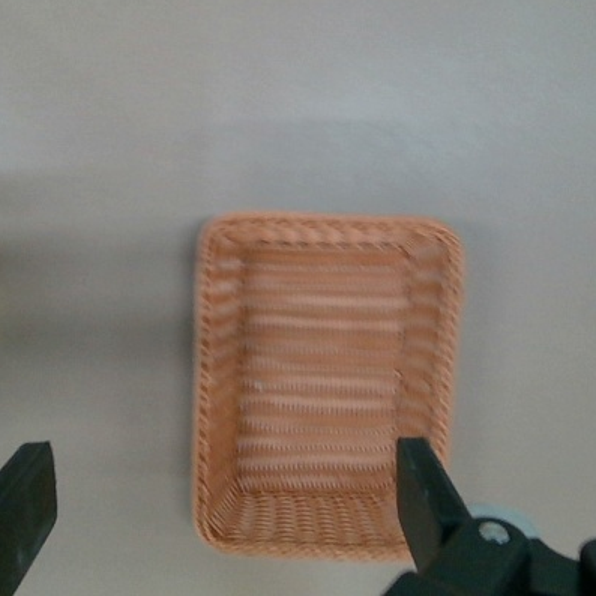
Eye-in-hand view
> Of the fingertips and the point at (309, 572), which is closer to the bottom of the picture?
the point at (309, 572)
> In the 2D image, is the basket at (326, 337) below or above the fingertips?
above
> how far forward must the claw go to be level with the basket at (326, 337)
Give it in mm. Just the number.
423
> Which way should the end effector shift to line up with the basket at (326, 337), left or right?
right
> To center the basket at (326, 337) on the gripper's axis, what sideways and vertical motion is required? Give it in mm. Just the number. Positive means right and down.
(78, 91)
